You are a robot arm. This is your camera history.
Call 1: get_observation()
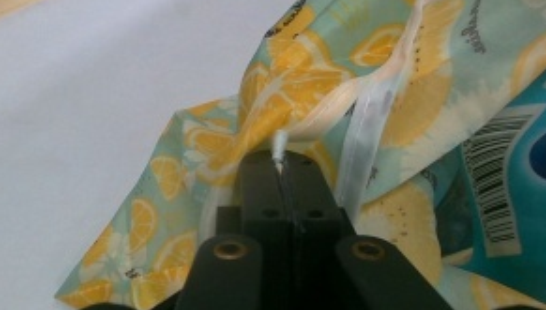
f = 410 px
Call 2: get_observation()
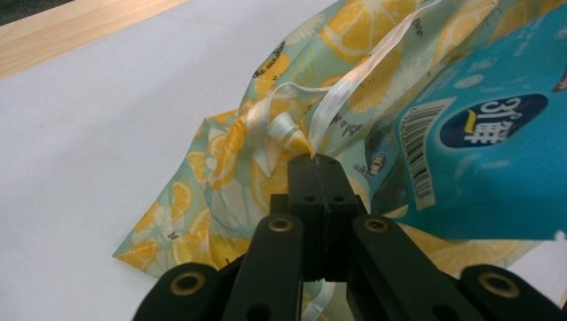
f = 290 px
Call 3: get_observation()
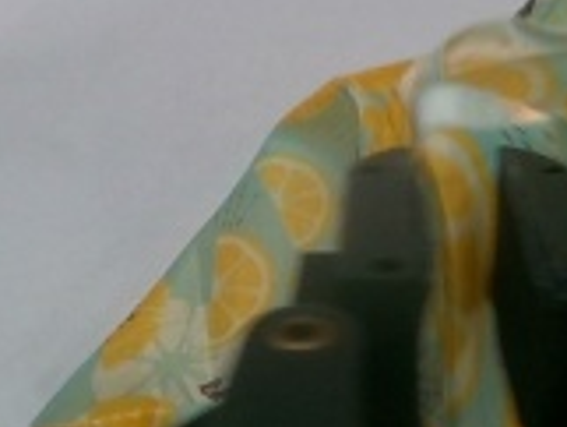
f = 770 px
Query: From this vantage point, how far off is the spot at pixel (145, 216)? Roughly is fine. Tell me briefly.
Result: About 25 cm from the camera.
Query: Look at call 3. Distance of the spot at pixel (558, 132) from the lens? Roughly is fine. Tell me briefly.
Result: 11 cm, roughly.
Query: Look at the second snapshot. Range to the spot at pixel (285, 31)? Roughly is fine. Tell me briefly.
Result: Somewhere near 34 cm.
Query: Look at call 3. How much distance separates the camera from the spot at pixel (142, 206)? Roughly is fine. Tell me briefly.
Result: The depth is 25 cm.
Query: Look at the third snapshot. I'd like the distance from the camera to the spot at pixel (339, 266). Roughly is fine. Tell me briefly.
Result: It's 8 cm away.
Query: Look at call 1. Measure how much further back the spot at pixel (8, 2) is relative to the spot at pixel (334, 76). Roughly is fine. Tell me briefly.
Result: It's 16 cm deeper.
